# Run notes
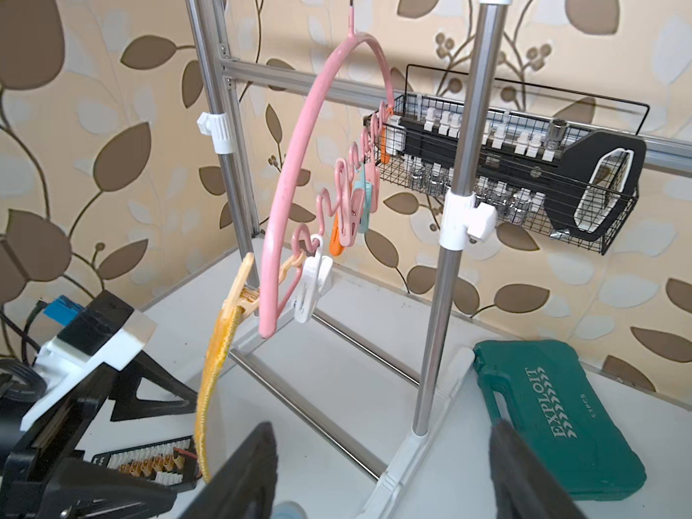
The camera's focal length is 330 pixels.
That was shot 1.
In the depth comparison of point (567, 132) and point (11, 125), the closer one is point (567, 132).
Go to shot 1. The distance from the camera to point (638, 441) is 20.1 inches.
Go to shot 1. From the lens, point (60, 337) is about 9.9 inches away.
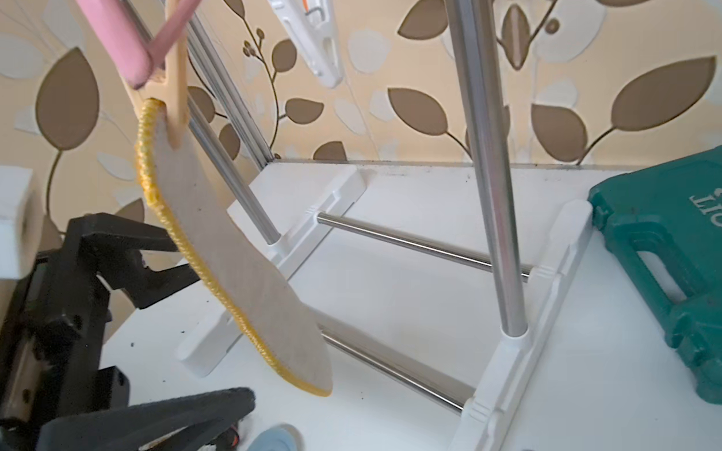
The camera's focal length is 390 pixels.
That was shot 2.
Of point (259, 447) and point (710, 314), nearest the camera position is point (710, 314).
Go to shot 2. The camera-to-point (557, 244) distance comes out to 16.4 inches.
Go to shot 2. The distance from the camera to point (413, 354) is 17.1 inches.
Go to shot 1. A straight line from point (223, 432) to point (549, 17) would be 30.3 inches long.
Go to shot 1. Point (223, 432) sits 22.4 inches from the camera.
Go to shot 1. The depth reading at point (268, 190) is 37.1 inches.
